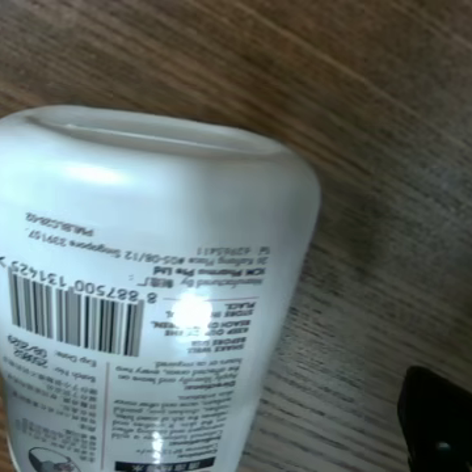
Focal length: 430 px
Input: What lateral offset do the fingertips have to make up to be aligned with the white bottle at (x=148, y=210)? Answer in a sentence.
Output: I'd say 0.7 cm to the left.
